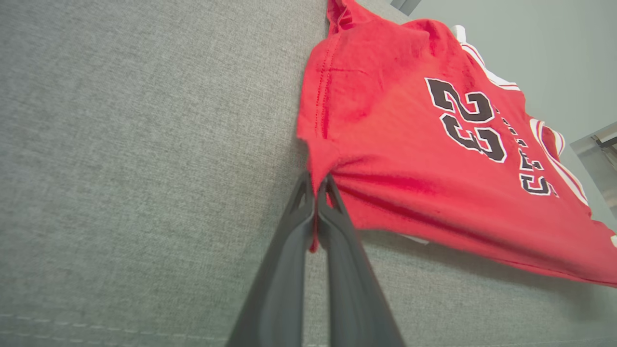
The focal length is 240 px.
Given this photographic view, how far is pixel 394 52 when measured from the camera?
0.193 metres

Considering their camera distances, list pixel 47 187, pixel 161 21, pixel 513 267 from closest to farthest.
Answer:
pixel 47 187, pixel 161 21, pixel 513 267

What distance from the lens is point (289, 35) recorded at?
0.179 metres

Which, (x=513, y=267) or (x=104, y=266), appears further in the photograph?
(x=513, y=267)

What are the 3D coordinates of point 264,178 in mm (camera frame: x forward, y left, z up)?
(127, 23, -6)

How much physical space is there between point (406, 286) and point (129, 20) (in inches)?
8.75

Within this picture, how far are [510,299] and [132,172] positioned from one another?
26.9 centimetres

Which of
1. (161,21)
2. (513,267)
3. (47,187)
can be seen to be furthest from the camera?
(513,267)

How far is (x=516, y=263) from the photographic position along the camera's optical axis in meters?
0.177

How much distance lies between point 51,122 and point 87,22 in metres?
0.060

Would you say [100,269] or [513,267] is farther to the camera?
[513,267]

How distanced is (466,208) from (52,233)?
0.222 meters

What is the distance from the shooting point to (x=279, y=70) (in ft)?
0.522

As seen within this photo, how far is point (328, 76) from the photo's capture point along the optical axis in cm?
16.3

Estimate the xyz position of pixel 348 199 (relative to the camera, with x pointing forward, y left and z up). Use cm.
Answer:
(13.8, -2.4, -1.9)

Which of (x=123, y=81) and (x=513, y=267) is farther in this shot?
(x=513, y=267)

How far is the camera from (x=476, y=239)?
0.163 meters

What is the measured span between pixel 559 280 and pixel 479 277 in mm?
144

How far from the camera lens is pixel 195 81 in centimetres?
13.0

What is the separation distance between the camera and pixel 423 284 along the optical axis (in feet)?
0.482

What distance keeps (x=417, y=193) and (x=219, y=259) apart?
0.121 meters

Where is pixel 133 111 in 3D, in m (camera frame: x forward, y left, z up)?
(0.111, 0.084, 0.026)

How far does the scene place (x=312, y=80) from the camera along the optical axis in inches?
6.29
